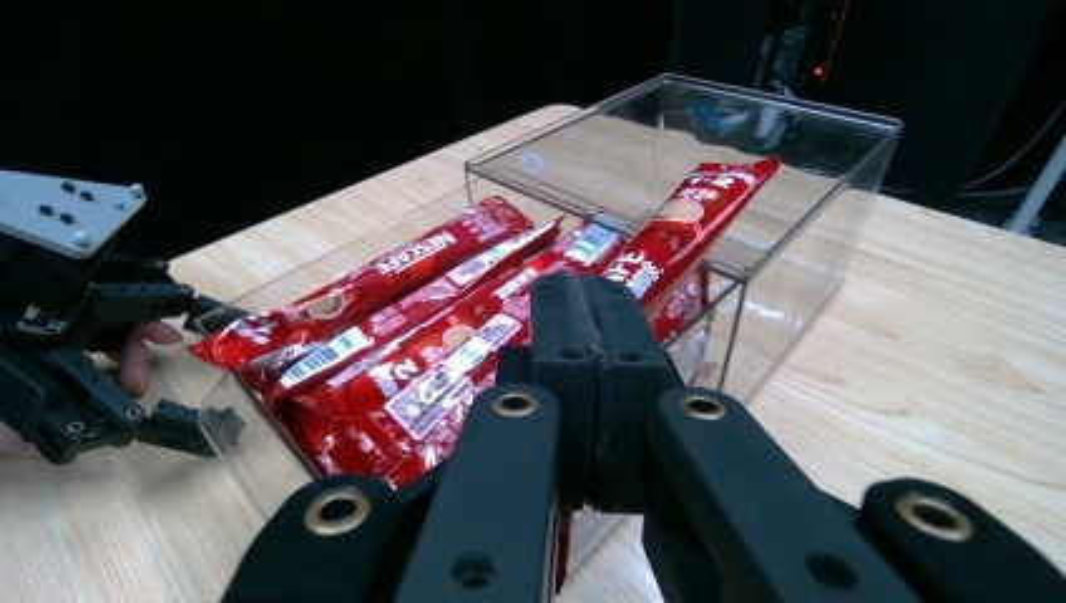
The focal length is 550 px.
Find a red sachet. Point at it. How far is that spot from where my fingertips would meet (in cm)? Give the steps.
Where the fingertips would meet: pixel (575, 333), depth ≈ 11.2 cm
Red sachet: pixel (267, 337), depth ≈ 19.7 cm
Ahead = object depth − fingertip depth = 19.7 − 11.2 = 8.5 cm
Right of the fingertips ≈ -10.4 cm
Down from the fingertips ≈ 0.7 cm
Total distance = √(ahead² + right² + down²) = √(8.5² + (-10.4)² + 0.7²) = 13.4 cm
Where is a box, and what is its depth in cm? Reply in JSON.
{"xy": [609, 159], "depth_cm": 37.0}
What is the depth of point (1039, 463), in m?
0.256
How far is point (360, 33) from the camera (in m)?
0.990
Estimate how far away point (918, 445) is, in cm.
26.6
